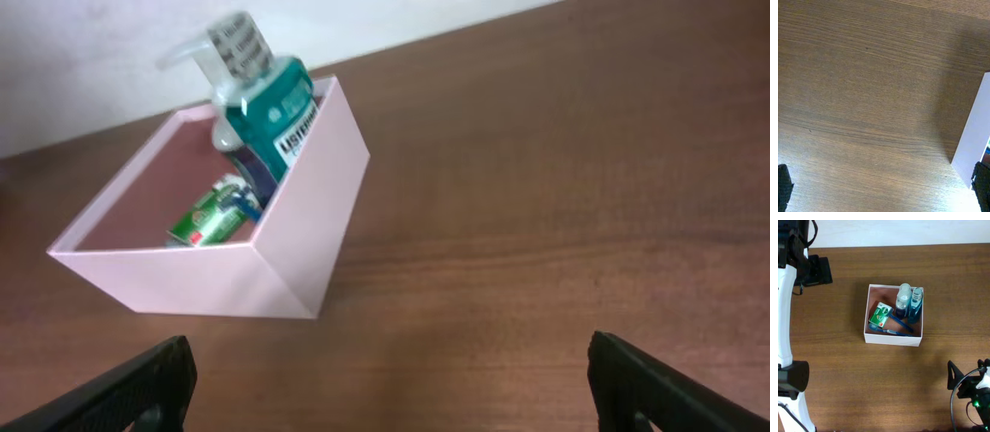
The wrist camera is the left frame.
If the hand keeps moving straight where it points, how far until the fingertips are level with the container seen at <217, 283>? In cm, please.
Roughly 15.9 centimetres ahead of the tips.
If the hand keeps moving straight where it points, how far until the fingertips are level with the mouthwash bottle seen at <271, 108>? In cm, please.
Roughly 21.4 centimetres ahead of the tips.
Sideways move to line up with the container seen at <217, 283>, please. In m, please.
It comes to 0.118 metres to the left.
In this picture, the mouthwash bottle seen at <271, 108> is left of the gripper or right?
Left for the mouthwash bottle seen at <271, 108>.
